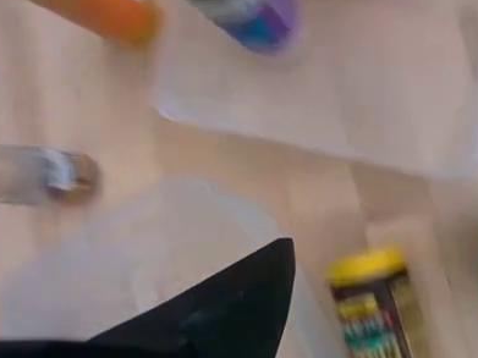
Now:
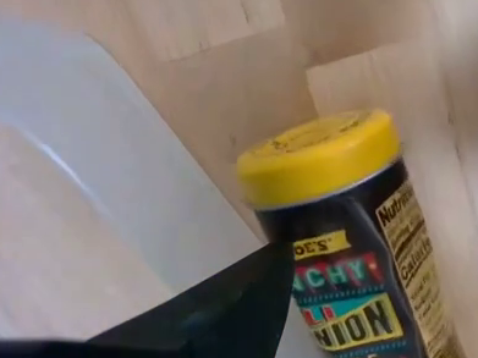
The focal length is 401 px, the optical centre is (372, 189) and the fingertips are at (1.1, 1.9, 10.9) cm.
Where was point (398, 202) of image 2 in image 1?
[402, 286]
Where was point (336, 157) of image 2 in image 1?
[373, 259]
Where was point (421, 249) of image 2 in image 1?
[414, 319]
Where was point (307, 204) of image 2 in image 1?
[357, 281]
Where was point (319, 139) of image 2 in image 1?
[366, 252]
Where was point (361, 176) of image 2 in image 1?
[384, 272]
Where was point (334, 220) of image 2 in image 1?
[369, 290]
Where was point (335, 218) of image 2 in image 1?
[369, 289]
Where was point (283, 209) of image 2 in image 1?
[345, 283]
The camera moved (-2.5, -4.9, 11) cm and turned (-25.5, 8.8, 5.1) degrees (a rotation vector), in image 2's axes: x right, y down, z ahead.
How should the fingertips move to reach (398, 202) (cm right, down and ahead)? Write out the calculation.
Match in image 1: (402, 286)
Lens distortion: small
With the camera's turn undone = (402, 286) rotated by (25.5, -8.8, -5.1) degrees = (340, 104)
Disparity in y = 104 - 202 = -98 px
Pixels from centre = 104 - 189 = -85 px
Depth = (focal length * move down - pixels from centre * move ahead) / disparity = (401 * (-4.9) - (-85) * 11) / (-98) = (-1964.9 - (-935)) / (-98) = -1029.9 / (-98) = 10.5 cm
Right of the camera = (x - centre x) * depth / focal length = (398 - 372) * 10.5 / 401 = 0.7 cm
Down from the camera = (y - centre y) * depth / focal length = (202 - 189) * 10.5 / 401 = 0.3 cm
From the fingertips = (right, down, depth) - fingertips = (0.7, 0.3, 10.5) - (1.1, 1.9, 10.9) = (-0.4, -1.6, -0.4) cm
Between the fingers? maybe
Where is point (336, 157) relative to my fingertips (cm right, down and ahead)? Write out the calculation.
Match in image 1: (373, 259)
Lens distortion: small
With the camera's turn undone = (373, 259) rotated by (25.5, -8.8, -5.1) degrees = (307, 79)
Disparity in y = 79 - 157 = -78 px
Pixels from centre = 79 - 189 = -110 px
Depth = (focal length * move down - pixels from centre * move ahead) / disparity = (401 * (-4.9) - (-110) * 11) / (-78) = (-1964.9 - (-1210)) / (-78) = -754.9 / (-78) = 9.7 cm
Right of the camera = (x - centre x) * depth / focal length = (336 - 372) * 9.7 / 401 = -0.9 cm
Down from the camera = (y - centre y) * depth / focal length = (157 - 189) * 9.7 / 401 = -0.8 cm
From the fingertips = (right, down, depth) - fingertips = (-0.9, -0.8, 9.7) - (1.1, 1.9, 10.9) = (-2.0, -2.7, -1.2) cm
Between the fingers? no
